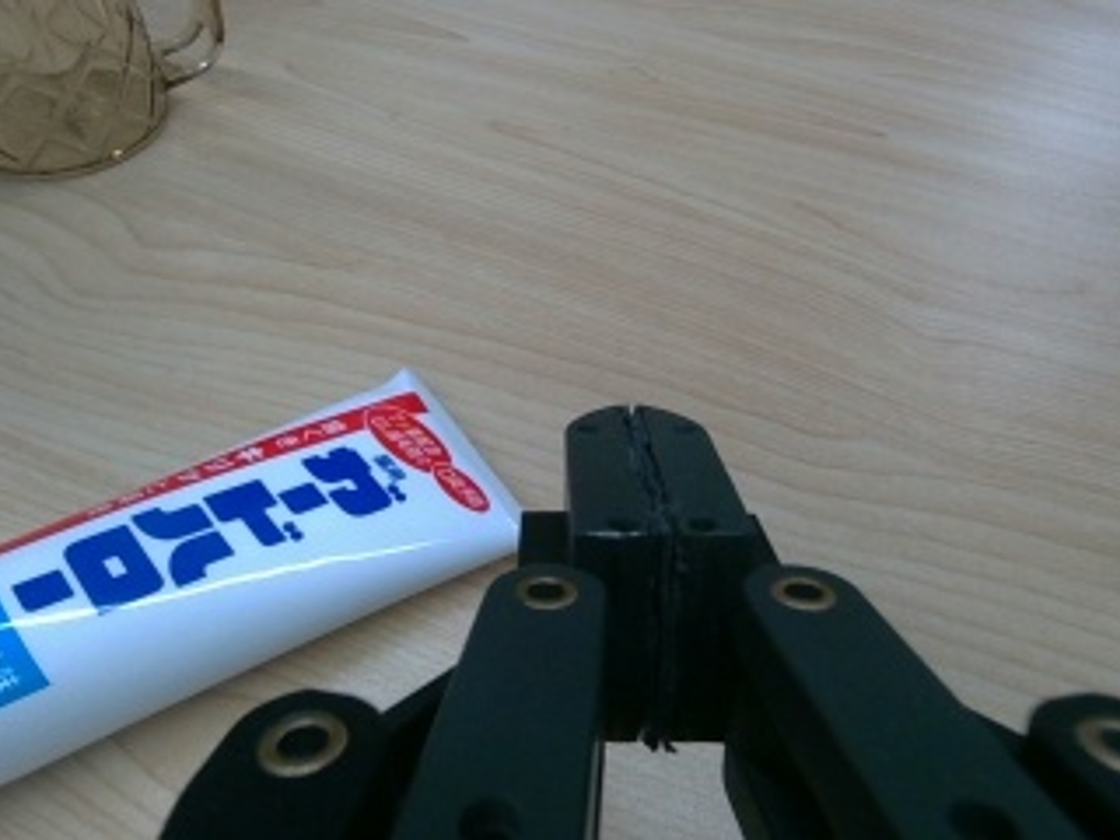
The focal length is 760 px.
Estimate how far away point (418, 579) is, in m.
0.16
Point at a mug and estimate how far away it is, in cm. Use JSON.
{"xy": [43, 78], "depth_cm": 23.1}
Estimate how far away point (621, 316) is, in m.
0.23
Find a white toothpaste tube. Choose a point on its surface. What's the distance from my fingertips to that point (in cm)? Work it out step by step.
Where the fingertips would meet: at (625, 463), depth ≈ 11.2 cm
White toothpaste tube: at (50, 638), depth ≈ 13.2 cm
Ahead = object depth − fingertip depth = 13.2 − 11.2 = 2.0 cm
Right of the fingertips ≈ -9.9 cm
Down from the fingertips ≈ 3.2 cm
Total distance = √(ahead² + right² + down²) = √(2.0² + (-9.9)² + 3.2²) = 10.6 cm
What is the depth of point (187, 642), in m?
0.14
